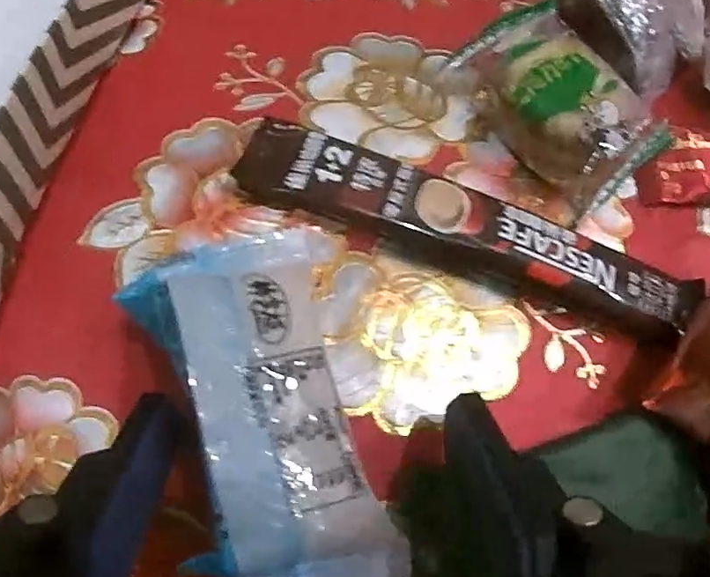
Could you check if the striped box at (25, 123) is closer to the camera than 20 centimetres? yes
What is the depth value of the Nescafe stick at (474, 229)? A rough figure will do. 14 centimetres
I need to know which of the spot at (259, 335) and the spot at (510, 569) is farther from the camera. the spot at (259, 335)
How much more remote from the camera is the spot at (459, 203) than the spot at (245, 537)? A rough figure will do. 5 centimetres
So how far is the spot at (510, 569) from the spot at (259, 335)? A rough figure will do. 7 centimetres
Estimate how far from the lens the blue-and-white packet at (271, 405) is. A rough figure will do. 10 centimetres
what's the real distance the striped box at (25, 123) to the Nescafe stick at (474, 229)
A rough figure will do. 12 centimetres
